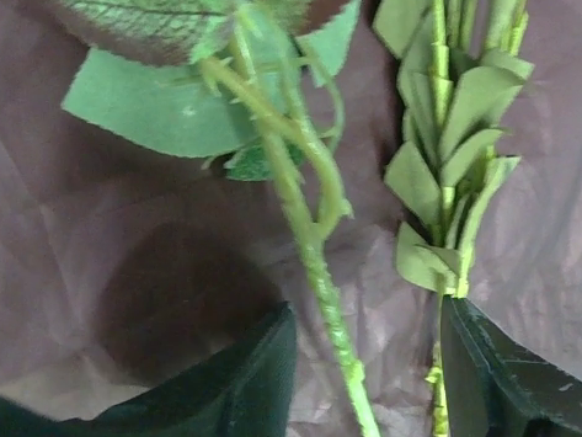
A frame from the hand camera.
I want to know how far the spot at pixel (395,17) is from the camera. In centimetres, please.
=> Around 13.4 centimetres.
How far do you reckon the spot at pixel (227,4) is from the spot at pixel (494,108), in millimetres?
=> Around 85 millimetres.
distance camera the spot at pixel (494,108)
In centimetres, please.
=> Around 14.2 centimetres.
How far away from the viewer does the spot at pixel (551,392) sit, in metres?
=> Around 0.077 metres.
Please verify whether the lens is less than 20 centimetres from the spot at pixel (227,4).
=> Yes.
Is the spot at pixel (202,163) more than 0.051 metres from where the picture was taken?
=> Yes.
